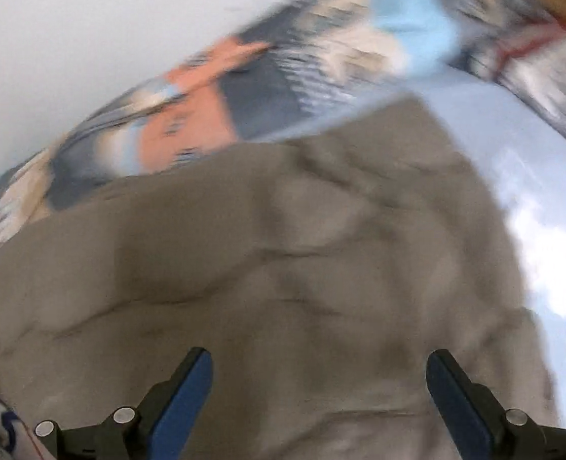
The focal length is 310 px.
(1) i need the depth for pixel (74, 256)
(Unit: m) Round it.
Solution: around 0.15 m
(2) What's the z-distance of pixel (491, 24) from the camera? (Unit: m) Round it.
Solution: around 0.39 m
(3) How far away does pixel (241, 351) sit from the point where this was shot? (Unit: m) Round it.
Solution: around 0.13 m
